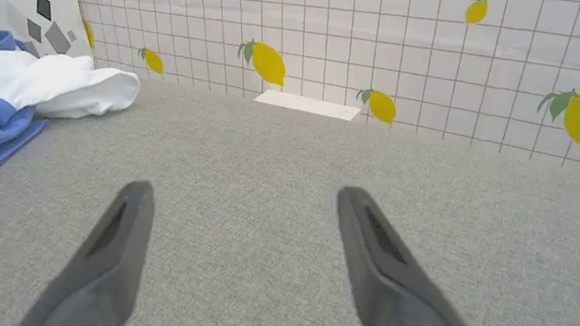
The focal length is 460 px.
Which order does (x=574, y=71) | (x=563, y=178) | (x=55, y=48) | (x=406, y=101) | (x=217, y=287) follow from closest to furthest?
(x=217, y=287) → (x=563, y=178) → (x=574, y=71) → (x=406, y=101) → (x=55, y=48)

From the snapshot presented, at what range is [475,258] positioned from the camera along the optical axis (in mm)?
258

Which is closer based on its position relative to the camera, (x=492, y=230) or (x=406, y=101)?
(x=492, y=230)

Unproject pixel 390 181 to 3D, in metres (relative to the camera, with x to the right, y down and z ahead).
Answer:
(0.066, 0.012, 0.321)

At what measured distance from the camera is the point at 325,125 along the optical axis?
39.7 cm

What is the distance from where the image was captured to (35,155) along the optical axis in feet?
1.113

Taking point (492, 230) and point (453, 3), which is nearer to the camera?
point (492, 230)

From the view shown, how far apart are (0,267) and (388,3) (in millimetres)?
750

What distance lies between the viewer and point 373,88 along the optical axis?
2.984 ft

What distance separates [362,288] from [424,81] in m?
0.825

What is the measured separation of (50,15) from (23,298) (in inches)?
48.12

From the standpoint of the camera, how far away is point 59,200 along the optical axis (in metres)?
0.289

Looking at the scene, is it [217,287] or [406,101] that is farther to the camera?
[406,101]

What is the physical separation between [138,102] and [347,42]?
54.6cm

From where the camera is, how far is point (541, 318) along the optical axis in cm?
22.4

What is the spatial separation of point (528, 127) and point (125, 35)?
899mm

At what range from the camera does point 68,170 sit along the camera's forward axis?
1.056 feet

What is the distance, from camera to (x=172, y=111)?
0.418 m

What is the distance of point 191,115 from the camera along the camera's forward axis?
41.2cm

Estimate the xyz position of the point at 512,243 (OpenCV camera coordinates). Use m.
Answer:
(0.120, 0.044, 0.270)

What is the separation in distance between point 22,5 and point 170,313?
1355mm

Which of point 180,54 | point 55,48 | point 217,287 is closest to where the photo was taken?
point 217,287

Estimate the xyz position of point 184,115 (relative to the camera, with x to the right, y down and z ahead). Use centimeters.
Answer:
(-9.5, -4.3, 41.1)
